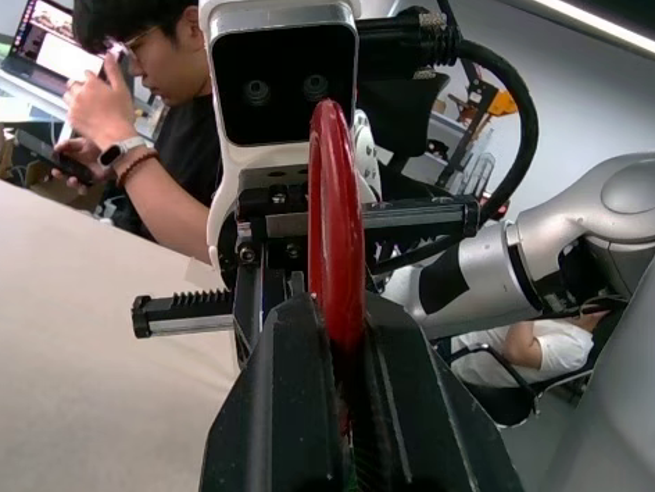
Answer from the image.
Let me know the depth of the opener @ (335, 230). In millimetres, please. Tell me briefly. 76 millimeters, roughly.
How far away from the viewer does the seated person @ (157, 91) sit in millimetres? Tell me briefly. Its depth is about 829 millimeters.
the depth at the surface at (633, 289) in millimetres? Tell me briefly. About 305 millimeters.
distance camera the surface at (93, 460)
In millimetres, please. Tell me briefly. It's roughly 290 millimeters from the lens.
what is distance of the surface at (419, 211) to the camera
In millimetres, please. Tell me briefly. It's about 187 millimeters away.
